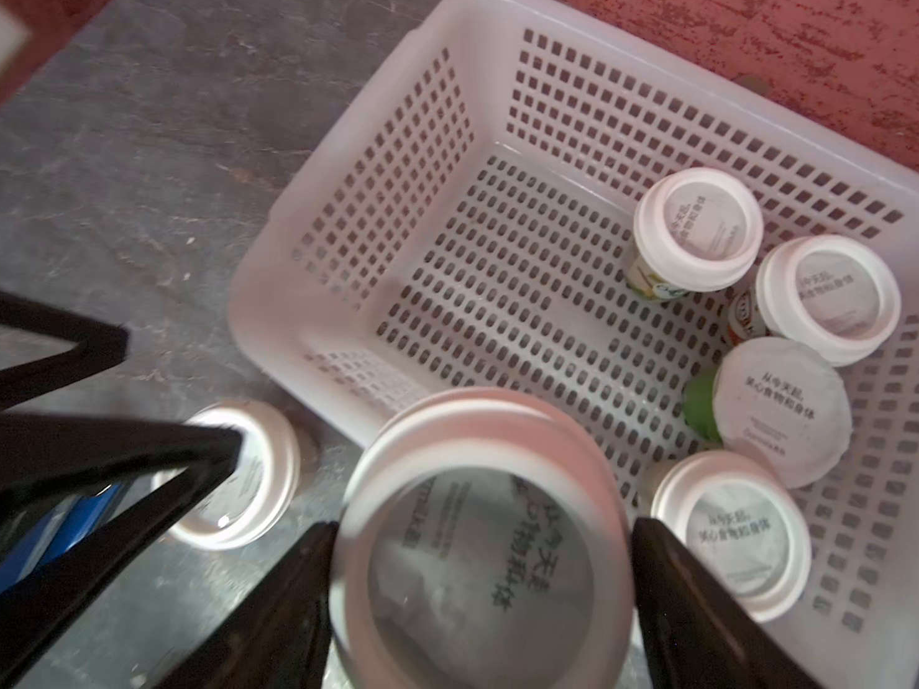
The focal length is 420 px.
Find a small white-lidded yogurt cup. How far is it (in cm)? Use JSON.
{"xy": [696, 221], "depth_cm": 25.8}
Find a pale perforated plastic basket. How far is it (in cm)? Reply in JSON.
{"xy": [435, 263], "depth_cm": 32.8}
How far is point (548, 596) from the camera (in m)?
0.09
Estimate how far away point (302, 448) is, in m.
0.27
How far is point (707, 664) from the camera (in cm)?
6.1
